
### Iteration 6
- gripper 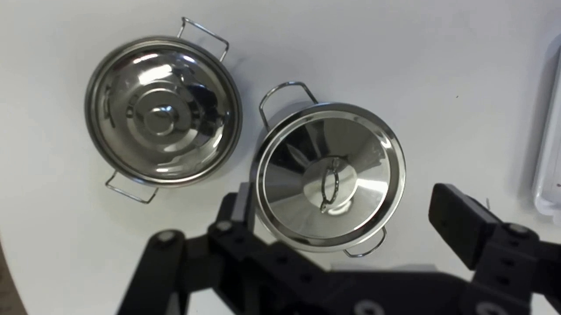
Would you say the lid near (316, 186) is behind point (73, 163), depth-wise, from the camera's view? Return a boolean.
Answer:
false
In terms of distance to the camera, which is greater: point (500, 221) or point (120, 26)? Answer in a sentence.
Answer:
It would be point (120, 26).
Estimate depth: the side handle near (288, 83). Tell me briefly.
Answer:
Looks like 25.1 cm.
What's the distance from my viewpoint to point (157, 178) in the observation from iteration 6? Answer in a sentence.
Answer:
It's about 22.5 cm away.
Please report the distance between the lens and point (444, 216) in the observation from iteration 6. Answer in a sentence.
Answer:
It's 14.9 cm away.

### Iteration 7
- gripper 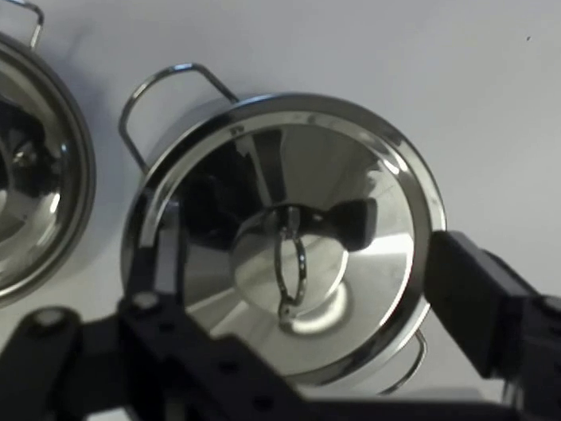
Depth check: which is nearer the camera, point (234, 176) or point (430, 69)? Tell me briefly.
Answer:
Should be point (234, 176).
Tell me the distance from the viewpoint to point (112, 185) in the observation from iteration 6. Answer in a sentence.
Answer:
The camera is 26.3 cm from point (112, 185) in the observation from iteration 6.
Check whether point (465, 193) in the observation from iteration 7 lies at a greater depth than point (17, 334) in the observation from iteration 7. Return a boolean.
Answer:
true
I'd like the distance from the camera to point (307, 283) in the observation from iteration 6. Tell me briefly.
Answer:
Looks like 8.3 cm.
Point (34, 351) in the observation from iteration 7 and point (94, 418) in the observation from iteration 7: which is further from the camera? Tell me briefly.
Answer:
Point (94, 418) in the observation from iteration 7, I'd say.
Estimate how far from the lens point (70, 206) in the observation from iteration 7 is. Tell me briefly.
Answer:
About 19.6 cm.
